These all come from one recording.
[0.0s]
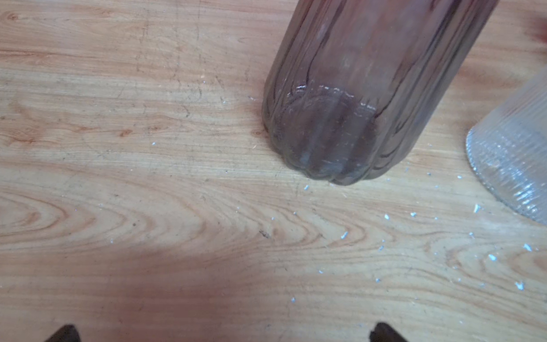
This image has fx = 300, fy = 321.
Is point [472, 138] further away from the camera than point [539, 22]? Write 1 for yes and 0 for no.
0
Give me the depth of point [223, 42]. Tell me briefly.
From the lens, point [223, 42] is about 27.6 centimeters away.
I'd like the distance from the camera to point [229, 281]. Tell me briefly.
The z-distance from the camera to point [229, 281] is 16.7 centimeters.
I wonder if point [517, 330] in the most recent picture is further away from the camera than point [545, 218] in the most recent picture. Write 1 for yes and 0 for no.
0
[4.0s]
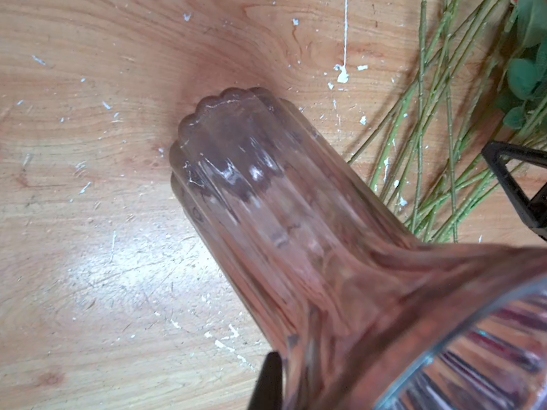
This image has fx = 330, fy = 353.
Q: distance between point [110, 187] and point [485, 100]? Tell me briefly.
The estimated distance from point [485, 100] to point [110, 187] is 37.7 centimeters.
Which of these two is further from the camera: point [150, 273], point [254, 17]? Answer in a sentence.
As for point [150, 273] and point [254, 17], the farther away is point [150, 273].
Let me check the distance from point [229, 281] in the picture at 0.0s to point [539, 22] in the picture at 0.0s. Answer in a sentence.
distance from point [229, 281] in the picture at 0.0s to point [539, 22] in the picture at 0.0s is roughly 43.4 centimeters
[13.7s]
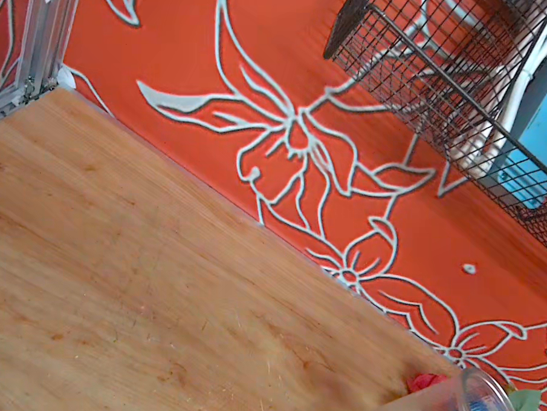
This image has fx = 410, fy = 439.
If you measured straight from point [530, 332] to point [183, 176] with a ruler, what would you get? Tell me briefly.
From point [530, 332] to point [183, 176] it is 57.0 centimeters.
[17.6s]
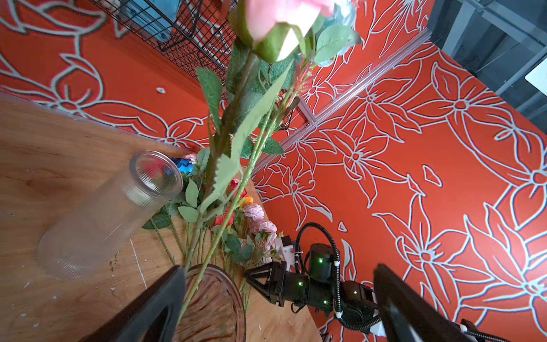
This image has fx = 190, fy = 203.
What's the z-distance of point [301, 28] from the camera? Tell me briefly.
The camera depth at point [301, 28] is 10.5 centimeters.
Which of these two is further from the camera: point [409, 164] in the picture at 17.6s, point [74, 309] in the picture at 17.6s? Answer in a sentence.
Given point [409, 164] in the picture at 17.6s and point [74, 309] in the picture at 17.6s, the farther one from the lens is point [409, 164] in the picture at 17.6s.
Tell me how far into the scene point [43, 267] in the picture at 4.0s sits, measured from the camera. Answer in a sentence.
Along the camera's viewing axis, point [43, 267] in the picture at 4.0s is 23.6 centimeters out.
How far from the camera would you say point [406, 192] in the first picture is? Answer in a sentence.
Point [406, 192] in the first picture has a depth from the camera of 22.3 centimeters.
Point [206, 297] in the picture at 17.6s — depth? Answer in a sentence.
The depth of point [206, 297] in the picture at 17.6s is 21.4 centimeters.
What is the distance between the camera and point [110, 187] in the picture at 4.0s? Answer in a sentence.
Judging by eye, point [110, 187] in the picture at 4.0s is 23.4 centimeters from the camera.
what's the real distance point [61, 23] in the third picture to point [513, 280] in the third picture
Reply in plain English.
Straight-line distance, point [61, 23] in the third picture to point [513, 280] in the third picture: 67.8 centimeters.
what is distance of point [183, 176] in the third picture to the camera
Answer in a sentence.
Judging by eye, point [183, 176] in the third picture is 56.3 centimeters from the camera.
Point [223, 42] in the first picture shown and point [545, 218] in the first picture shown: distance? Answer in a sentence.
Point [545, 218] in the first picture shown lies at a distance from point [223, 42] in the first picture shown of about 26.9 centimeters.
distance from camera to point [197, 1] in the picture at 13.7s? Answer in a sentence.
Judging by eye, point [197, 1] in the picture at 13.7s is 48.1 centimeters from the camera.
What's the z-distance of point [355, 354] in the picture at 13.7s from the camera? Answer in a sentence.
Seen from the camera, point [355, 354] in the picture at 13.7s lies at a depth of 53.6 centimeters.
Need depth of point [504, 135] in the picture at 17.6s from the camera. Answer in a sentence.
The camera depth at point [504, 135] in the picture at 17.6s is 62.2 centimeters.
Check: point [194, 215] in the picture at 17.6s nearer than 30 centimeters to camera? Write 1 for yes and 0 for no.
0
